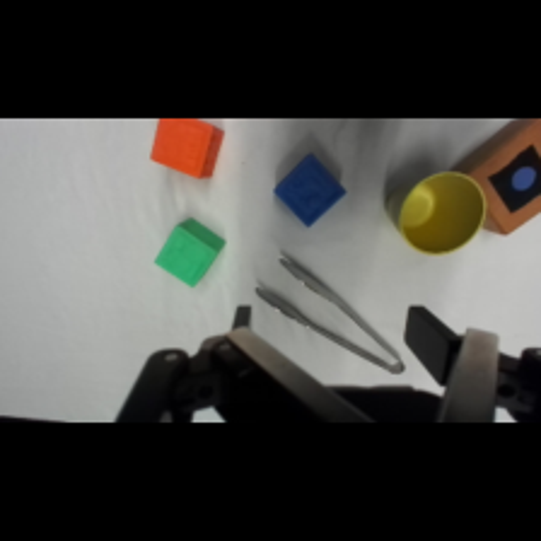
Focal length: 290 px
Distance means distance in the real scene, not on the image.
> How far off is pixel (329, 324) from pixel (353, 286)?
About 6.5 centimetres.
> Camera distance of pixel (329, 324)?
About 40.8 centimetres.
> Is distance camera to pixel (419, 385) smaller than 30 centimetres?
No.
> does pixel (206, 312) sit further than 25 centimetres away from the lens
Yes.
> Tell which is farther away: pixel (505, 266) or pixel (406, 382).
Pixel (406, 382).
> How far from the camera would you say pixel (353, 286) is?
About 38.9 centimetres.
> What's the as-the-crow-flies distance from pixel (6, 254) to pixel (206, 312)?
About 29.4 centimetres.
